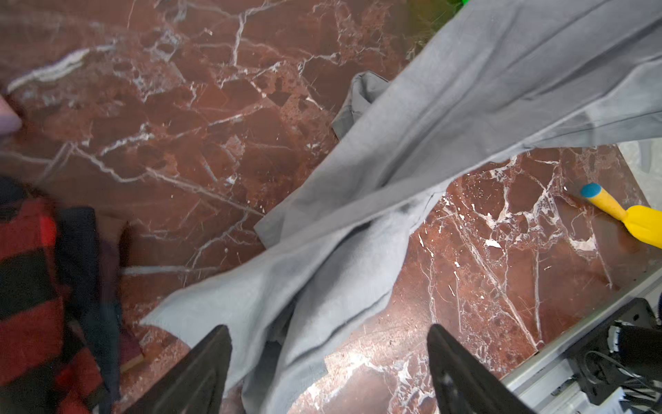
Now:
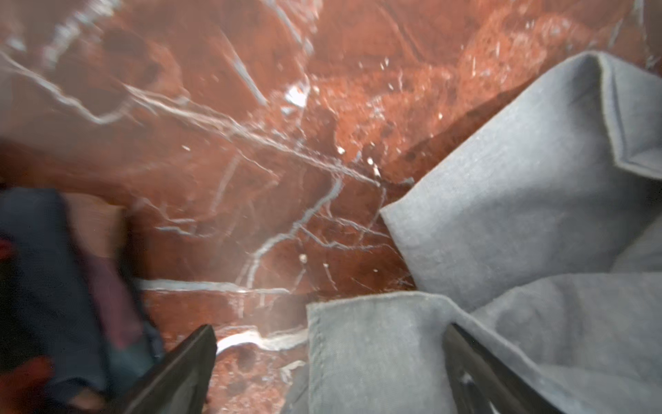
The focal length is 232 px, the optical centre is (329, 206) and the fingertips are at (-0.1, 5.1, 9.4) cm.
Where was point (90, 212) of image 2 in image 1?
[106, 221]
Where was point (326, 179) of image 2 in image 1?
[241, 213]
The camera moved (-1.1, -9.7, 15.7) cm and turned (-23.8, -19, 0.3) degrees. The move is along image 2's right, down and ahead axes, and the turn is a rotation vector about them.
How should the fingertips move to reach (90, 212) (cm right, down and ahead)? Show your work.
Match in image 1: (106, 221)
Lens distortion: small
With the camera's turn undone = (106, 221) rotated by (23.8, 19, -0.3) degrees = (214, 129)
Shift in x = 214 - 90 = 124 px
Pixels from centre = 214 - 329 = -115 px
Depth = (focal length * move right - pixels from centre * move ahead) / shift = (232 * (-1.1) - (-115) * 15.7) / 124 = (-255.2 - (-1805.5)) / 124 = 1550.3 / 124 = 12.5 cm
Right of the camera = (x - centre x) * depth / focal length = (90 - 329) * 12.5 / 232 = -12.9 cm
Down from the camera = (y - centre y) * depth / focal length = (212 - 206) * 12.5 / 232 = 0.3 cm
Offset = (right, down, depth) - fingertips = (-12.9, 0.3, 12.5) - (-0.1, 5.1, 9.4) = (-12.8, -4.8, 3.1) cm
Is that point where the fingertips would close? no
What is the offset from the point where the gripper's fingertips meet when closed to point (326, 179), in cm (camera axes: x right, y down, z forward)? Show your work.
Match in image 1: (241, 213)
Lens distortion: small
With the camera's turn undone = (241, 213) rotated by (23.8, 19, -0.3) degrees = (319, 114)
Shift in y = 114 - 179 = -65 px
Pixels from centre = 114 - 206 = -92 px
Depth = (focal length * move down - pixels from centre * move ahead) / shift = (232 * (-9.7) - (-92) * 15.7) / (-65) = (-2250.4 - (-1444.4)) / (-65) = -806 / (-65) = 12.4 cm
Right of the camera ~ -0.2 cm
Down from the camera ~ -1.3 cm
Offset = (right, down, depth) - fingertips = (-0.2, -1.3, 12.4) - (-0.1, 5.1, 9.4) = (-0.1, -6.4, 3.0) cm
Is that point where the fingertips would close? no
